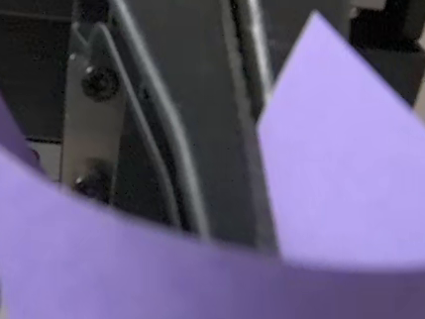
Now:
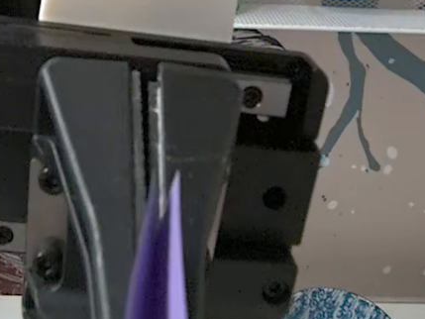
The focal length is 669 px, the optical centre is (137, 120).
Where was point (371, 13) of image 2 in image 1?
out of view
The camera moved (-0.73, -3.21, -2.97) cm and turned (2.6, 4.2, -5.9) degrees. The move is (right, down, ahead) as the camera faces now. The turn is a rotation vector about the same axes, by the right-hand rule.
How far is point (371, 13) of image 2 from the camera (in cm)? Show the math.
In image 1: out of view, so can't triangulate
Estimated depth ≈ 63.5 cm
